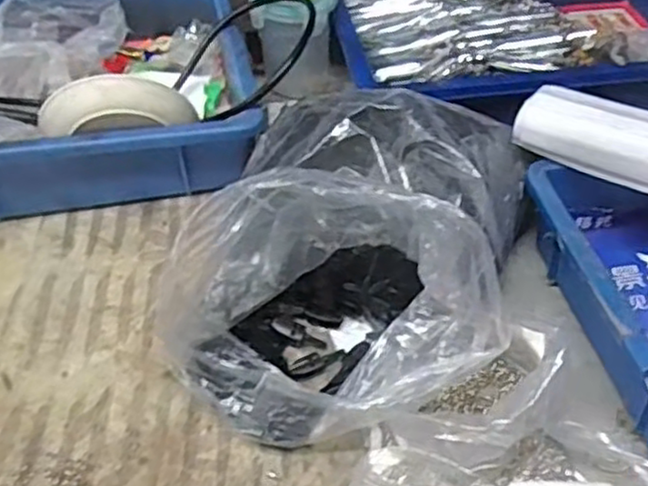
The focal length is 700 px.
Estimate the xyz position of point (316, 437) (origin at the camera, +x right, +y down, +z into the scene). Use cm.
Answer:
(-0.3, 12.2, 44.5)

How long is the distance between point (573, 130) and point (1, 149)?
1.391 feet

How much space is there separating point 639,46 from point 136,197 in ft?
1.61

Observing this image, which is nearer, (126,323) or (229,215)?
(229,215)

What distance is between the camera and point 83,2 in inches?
26.19

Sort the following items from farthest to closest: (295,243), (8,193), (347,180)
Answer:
(8,193) > (295,243) > (347,180)

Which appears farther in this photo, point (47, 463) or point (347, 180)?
point (47, 463)

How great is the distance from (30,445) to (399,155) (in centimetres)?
30.3

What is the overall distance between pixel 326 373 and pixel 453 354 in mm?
99

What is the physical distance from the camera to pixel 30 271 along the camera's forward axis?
573 mm

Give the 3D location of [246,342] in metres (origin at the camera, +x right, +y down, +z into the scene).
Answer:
(-0.051, 0.068, 0.491)

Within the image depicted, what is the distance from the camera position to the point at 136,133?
1.872 ft

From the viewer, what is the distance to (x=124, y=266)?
0.57 m

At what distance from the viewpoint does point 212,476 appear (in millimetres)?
439

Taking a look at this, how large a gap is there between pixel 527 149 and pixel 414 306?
0.549 feet

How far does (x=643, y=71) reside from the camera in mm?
664

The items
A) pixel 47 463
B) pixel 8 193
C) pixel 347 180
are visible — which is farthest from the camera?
pixel 8 193

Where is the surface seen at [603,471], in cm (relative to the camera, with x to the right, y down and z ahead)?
(17.8, 14.6, 42.7)

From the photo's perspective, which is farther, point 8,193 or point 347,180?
point 8,193

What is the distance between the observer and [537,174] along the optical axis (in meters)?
0.53

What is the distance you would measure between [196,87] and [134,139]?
14.8cm

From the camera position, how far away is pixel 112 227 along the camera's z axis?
2.001 feet

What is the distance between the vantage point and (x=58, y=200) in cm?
61.7
